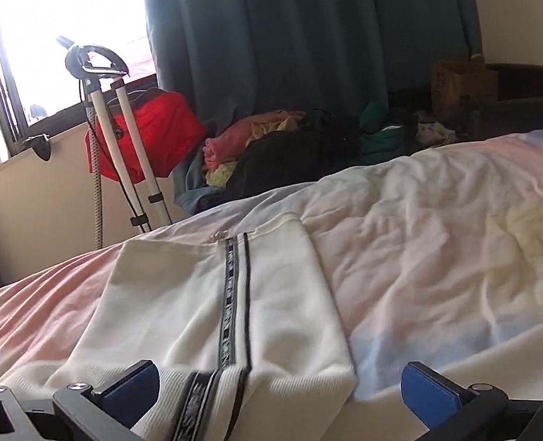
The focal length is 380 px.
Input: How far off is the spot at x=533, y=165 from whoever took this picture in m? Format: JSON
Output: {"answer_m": 0.47}
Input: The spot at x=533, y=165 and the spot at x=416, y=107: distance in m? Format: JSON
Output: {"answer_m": 1.24}
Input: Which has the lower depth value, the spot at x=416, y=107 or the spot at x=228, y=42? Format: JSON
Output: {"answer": "spot at x=228, y=42"}
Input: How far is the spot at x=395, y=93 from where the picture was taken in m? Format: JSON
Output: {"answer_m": 1.59}
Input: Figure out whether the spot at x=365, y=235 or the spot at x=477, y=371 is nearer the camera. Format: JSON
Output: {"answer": "spot at x=477, y=371"}
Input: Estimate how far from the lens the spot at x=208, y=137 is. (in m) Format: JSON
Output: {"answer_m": 1.36}
